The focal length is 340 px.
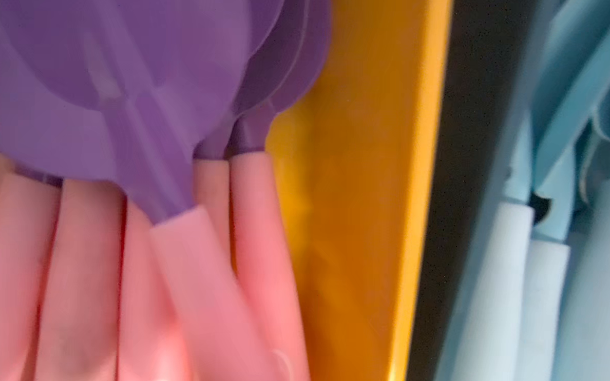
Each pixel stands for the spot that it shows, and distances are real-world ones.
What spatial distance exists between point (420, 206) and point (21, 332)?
0.110 metres

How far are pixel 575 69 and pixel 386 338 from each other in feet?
0.374

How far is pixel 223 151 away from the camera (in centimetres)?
10.5

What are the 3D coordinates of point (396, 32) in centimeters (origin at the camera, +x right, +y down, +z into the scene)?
(2.3, -3.9, 9.9)

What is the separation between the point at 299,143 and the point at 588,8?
103 mm

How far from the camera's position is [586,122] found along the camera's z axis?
0.523ft

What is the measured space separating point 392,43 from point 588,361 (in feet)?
0.474

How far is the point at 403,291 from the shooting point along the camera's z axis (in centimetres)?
10.2

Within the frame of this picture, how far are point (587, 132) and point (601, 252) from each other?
4.4cm

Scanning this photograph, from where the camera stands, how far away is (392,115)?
0.334 feet

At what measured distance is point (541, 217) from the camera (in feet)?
0.515

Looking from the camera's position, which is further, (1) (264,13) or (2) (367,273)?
(2) (367,273)

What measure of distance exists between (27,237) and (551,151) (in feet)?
0.579

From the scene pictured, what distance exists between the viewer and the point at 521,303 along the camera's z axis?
0.489 ft

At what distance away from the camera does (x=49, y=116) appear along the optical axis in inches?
2.85

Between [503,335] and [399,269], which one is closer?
[399,269]

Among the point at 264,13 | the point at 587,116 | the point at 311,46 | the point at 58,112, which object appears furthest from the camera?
the point at 587,116

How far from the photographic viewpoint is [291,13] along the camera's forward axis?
10.2cm

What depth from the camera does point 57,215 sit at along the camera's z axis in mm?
87

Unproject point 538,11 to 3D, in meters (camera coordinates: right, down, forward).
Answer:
(0.057, -0.042, 0.104)

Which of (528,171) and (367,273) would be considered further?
(528,171)

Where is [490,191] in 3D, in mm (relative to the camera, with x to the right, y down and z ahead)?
(49, 0, 110)

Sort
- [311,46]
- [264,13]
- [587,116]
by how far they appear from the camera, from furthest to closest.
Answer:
[587,116]
[311,46]
[264,13]
